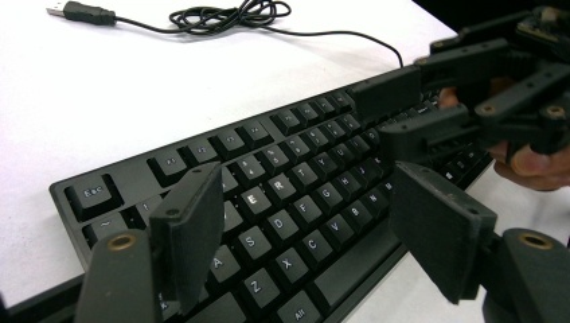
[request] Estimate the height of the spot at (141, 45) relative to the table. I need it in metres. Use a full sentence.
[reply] Measured up from the table, the spot at (141, 45) is at 0.000m.
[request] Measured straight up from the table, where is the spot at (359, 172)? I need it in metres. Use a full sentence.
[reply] The spot at (359, 172) is 0.021m above the table.
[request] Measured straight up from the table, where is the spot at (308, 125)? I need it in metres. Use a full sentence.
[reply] Relative to the table, the height of the spot at (308, 125) is 0.019m.
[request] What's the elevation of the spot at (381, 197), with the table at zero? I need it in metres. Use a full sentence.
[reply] The spot at (381, 197) is 0.020m above the table.
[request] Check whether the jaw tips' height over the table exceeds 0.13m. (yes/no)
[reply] no
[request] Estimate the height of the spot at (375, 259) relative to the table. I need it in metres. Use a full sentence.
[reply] The spot at (375, 259) is 0.017m above the table.
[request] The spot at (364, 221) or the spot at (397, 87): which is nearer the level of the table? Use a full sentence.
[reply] The one that's lower is the spot at (364, 221).
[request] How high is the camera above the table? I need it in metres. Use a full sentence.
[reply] The camera is 0.158m above the table.
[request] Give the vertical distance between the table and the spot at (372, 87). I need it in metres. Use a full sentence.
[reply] Relative to the table, the height of the spot at (372, 87) is 0.067m.
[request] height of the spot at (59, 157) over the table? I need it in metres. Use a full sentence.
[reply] Measured up from the table, the spot at (59, 157) is at 0.000m.
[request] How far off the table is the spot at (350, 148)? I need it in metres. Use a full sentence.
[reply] Measured up from the table, the spot at (350, 148) is at 0.021m.
